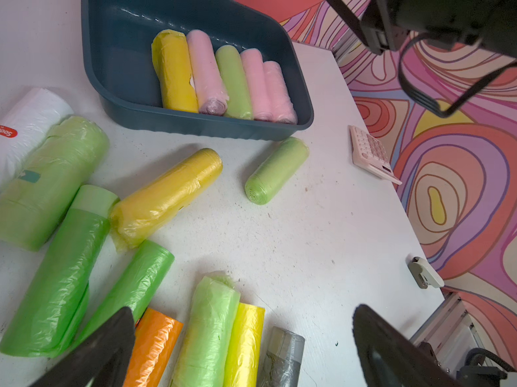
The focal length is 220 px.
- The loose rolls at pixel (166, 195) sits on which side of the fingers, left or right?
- Left.
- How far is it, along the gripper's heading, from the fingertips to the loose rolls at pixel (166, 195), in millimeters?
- Approx. 171 millimeters.
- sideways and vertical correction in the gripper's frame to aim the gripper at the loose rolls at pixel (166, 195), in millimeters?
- Left 88 millimeters, down 31 millimeters.
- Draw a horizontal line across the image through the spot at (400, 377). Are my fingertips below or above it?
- Above.
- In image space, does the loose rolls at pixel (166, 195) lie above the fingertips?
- Yes.
